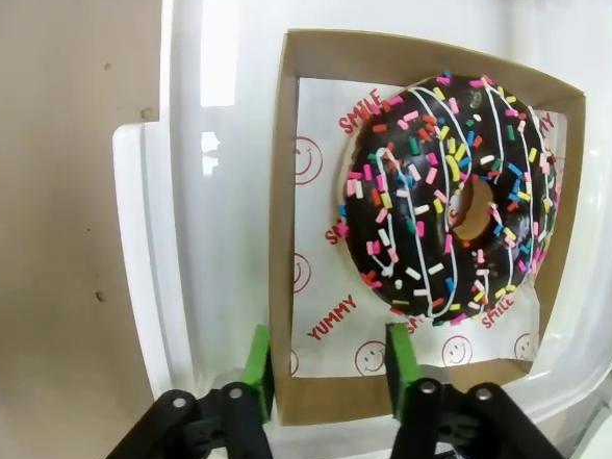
(1) Guess how far the chocolate-glazed donut near (447, 196) is from the lens.
Solution: Roughly 11.4 cm.
(2) Find the distance between pixel (234, 122) and the camera.
Solution: Roughly 13.2 cm.
(3) Given pixel (574, 211) and pixel (90, 24), return the one farther from the camera.
Solution: Pixel (574, 211).
(4) Looking at this photo, what's the depth of pixel (116, 422)?
Solution: Roughly 16.7 cm.
(5) distance camera pixel (512, 26)
Solution: Roughly 14.0 cm.
(6) Could you estimate how far pixel (45, 450) is from the camera?
Solution: Roughly 16.7 cm.
